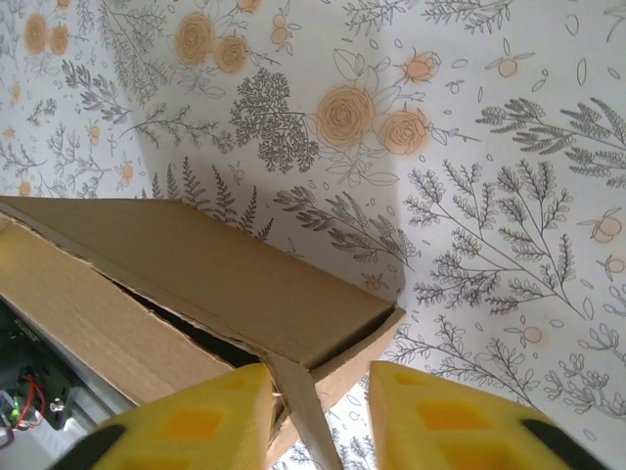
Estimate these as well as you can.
Q1. The spot at (433, 358) or the spot at (543, 74): which one is nearer the camera?
A1. the spot at (543, 74)

Q2. In this picture, how far from the camera is the spot at (300, 131)?
A2. 266 mm

Q3. Determine whether the spot at (193, 211) or the spot at (482, 87) is closer to the camera.
A3. the spot at (482, 87)

